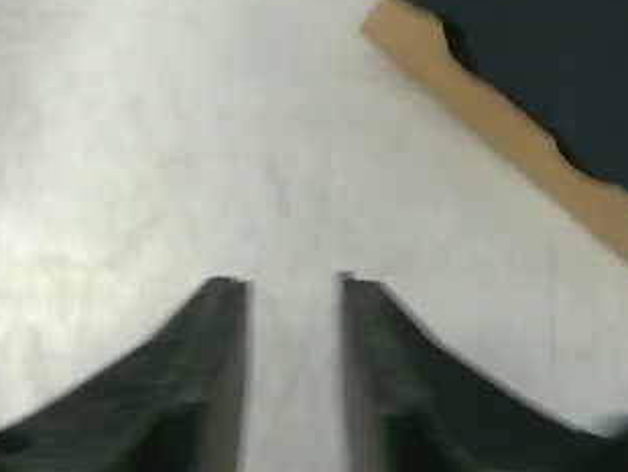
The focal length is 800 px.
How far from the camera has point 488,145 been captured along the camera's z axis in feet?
1.213

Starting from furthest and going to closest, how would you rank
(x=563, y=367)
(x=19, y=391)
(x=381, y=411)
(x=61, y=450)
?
(x=563, y=367)
(x=19, y=391)
(x=381, y=411)
(x=61, y=450)

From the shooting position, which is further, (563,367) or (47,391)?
(563,367)

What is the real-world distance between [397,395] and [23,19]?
0.300m

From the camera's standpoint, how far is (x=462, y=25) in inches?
11.78

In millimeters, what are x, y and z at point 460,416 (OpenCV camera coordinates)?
(15, 18, 82)

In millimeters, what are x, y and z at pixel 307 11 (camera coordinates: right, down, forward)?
(-3, -103, 360)

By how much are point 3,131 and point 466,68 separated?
0.190 metres

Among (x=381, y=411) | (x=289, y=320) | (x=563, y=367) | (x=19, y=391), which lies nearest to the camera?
(x=381, y=411)

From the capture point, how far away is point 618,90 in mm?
336

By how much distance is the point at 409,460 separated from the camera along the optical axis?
0.074 m

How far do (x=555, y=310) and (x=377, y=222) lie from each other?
9.1 centimetres

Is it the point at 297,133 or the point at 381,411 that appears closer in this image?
the point at 381,411

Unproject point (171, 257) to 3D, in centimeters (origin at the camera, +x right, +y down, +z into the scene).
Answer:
(-6.0, 0.9, 33.6)

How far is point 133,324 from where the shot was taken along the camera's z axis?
329 millimetres

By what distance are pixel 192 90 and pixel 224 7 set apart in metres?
0.042

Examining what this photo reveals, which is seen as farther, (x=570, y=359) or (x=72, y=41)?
(x=570, y=359)

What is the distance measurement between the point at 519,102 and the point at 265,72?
0.113 m

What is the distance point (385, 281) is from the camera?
1.157ft

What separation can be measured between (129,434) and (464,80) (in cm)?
27.7

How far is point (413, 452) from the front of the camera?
7.2cm

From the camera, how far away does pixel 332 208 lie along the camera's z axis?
0.351 meters

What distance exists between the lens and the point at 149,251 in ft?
1.095
